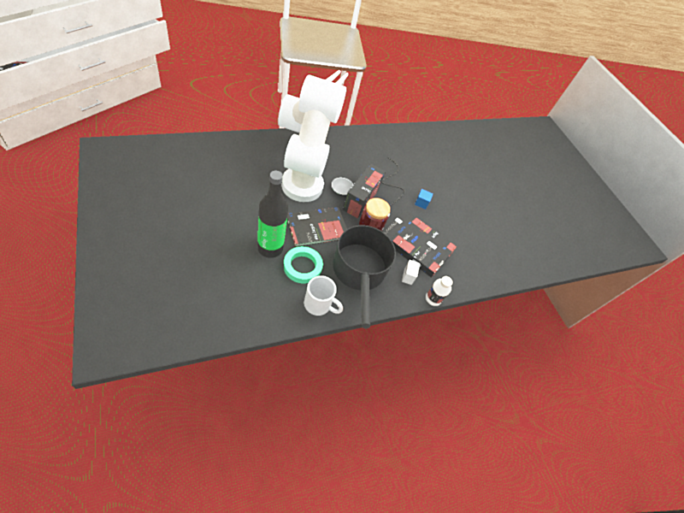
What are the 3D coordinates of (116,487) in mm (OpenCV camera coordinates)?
(-724, 743, 1325)

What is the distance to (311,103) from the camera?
1.181 m

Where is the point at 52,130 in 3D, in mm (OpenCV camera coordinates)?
(-1458, -635, 2078)

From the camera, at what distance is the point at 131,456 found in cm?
138.1

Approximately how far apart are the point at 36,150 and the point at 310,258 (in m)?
1.683

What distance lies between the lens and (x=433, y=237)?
1337mm

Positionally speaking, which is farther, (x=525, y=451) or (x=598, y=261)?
(x=525, y=451)

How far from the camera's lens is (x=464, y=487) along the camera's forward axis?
1.524m

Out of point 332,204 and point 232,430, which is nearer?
point 332,204

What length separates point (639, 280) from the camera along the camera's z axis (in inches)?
64.96

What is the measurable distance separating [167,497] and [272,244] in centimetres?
91.4

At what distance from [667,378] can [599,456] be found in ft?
2.019

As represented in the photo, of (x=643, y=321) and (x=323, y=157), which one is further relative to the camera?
(x=643, y=321)

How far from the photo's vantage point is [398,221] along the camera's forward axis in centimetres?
134.5

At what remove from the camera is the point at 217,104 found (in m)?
2.447

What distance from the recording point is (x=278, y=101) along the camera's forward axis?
2573mm

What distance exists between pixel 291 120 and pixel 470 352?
124.8cm
